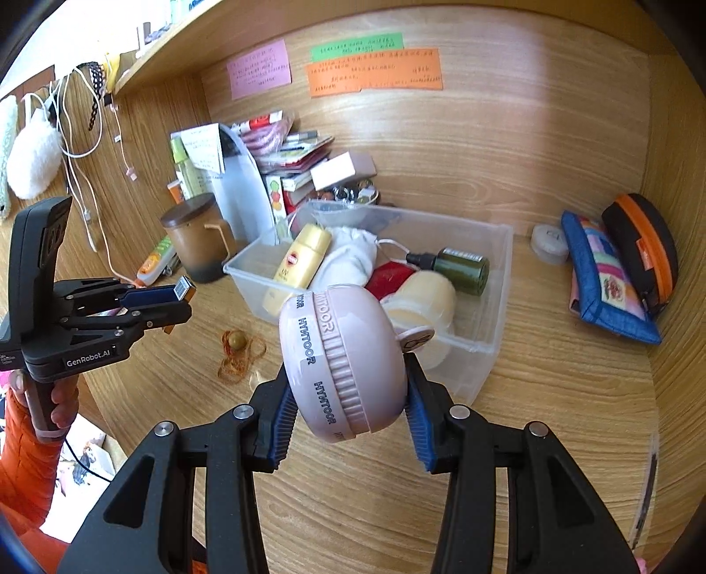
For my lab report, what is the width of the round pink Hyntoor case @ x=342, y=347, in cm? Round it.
5 cm

